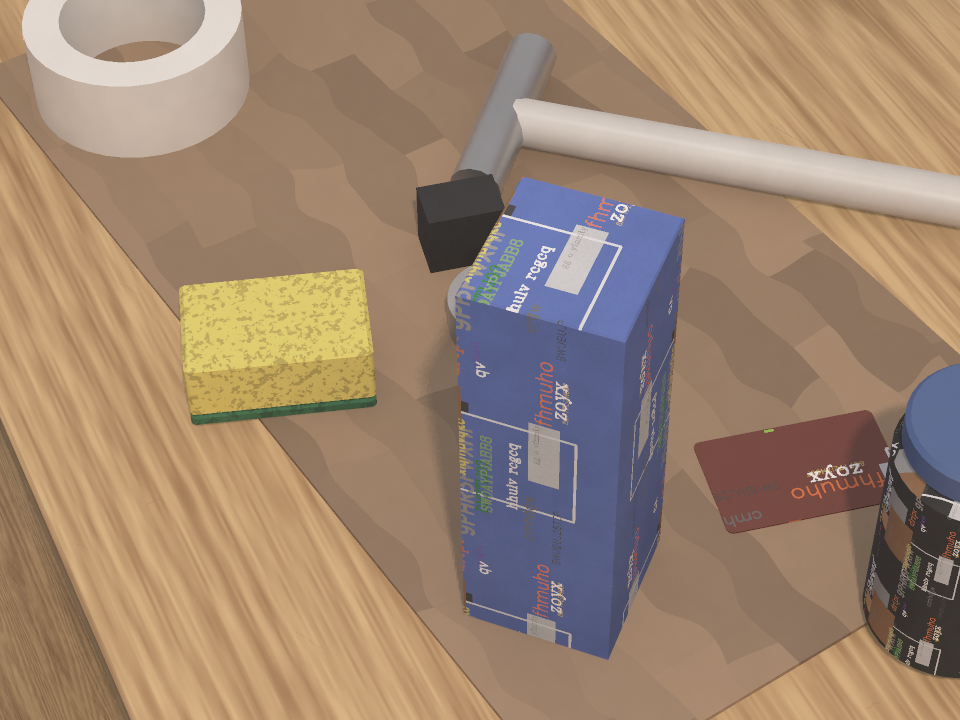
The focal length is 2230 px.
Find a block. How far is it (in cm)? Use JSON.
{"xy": [456, 220], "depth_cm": 107.5}
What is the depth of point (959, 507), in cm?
85.3
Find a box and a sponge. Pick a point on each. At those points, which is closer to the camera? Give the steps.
Box: at (565, 411), depth ~ 83.5 cm
Sponge: at (277, 346), depth ~ 101.2 cm
Depths: 83.5 < 101.2
Closer to the camera: box
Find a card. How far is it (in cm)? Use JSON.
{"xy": [796, 471], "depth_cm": 100.8}
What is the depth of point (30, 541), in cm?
194.8
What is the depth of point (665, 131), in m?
1.128
